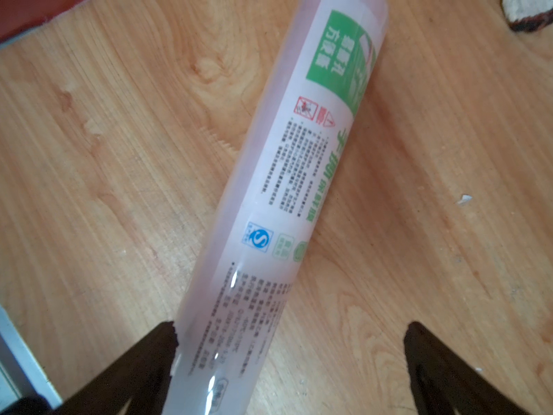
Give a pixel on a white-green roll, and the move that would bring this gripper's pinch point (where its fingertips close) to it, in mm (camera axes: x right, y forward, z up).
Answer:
(275, 187), offset (-5, 8, 57)

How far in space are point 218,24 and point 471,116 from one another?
17.4 cm

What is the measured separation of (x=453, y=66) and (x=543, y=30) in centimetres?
7.2

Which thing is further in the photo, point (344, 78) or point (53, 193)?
point (53, 193)

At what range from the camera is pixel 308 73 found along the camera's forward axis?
0.359ft

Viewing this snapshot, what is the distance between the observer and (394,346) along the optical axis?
14.9 centimetres

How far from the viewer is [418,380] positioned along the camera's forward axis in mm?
85

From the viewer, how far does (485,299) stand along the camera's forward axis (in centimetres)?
15.0

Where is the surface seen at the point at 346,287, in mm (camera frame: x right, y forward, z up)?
(45, 147, -48)

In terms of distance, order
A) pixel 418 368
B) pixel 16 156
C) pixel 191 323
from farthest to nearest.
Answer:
pixel 16 156
pixel 191 323
pixel 418 368

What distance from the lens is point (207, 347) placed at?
3.99 inches

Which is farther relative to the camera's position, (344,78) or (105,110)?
(105,110)

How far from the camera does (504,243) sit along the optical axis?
0.493 feet

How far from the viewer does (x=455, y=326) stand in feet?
0.49

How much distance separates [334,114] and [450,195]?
102 millimetres

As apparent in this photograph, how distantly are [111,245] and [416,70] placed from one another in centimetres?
21.9

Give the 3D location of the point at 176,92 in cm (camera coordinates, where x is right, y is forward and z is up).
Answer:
(-6.1, 14.4, 6.6)

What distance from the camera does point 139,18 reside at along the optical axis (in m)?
0.14
